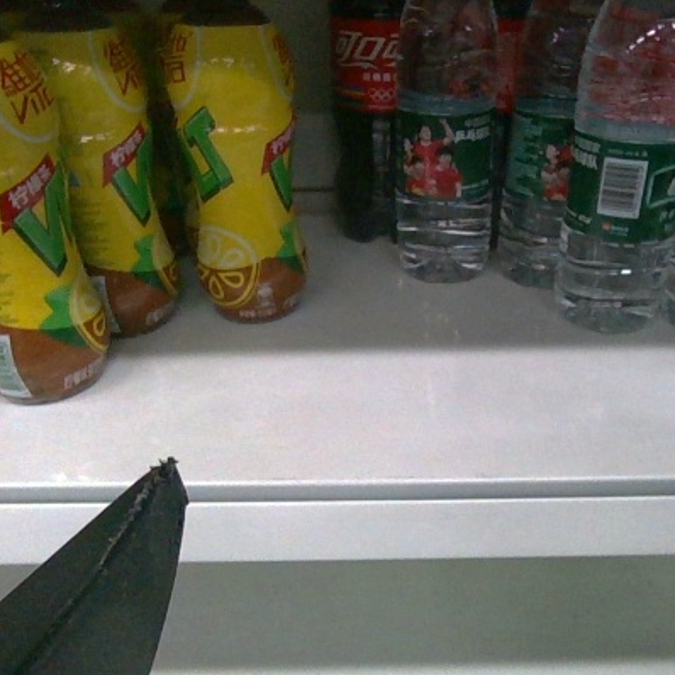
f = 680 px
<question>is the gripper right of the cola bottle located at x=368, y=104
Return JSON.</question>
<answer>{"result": true}</answer>
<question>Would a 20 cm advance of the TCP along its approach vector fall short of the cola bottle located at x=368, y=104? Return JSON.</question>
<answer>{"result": true}</answer>
